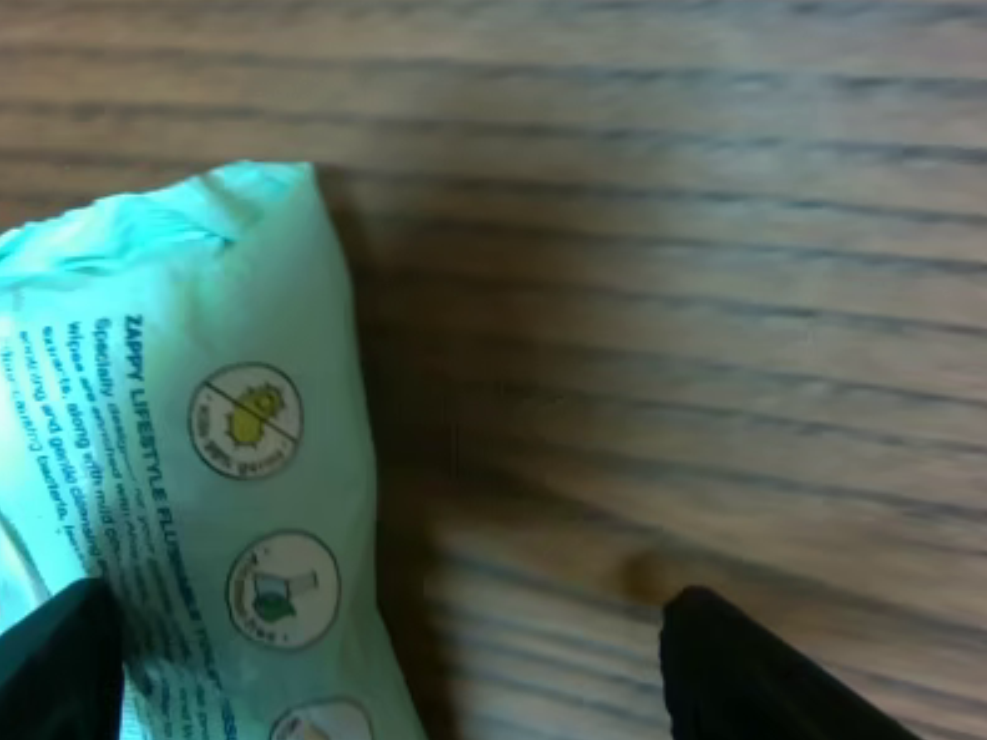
The gripper is lined up with the packet at pixel [66, 407] once it moves 38 mm to the left and 27 mm up.
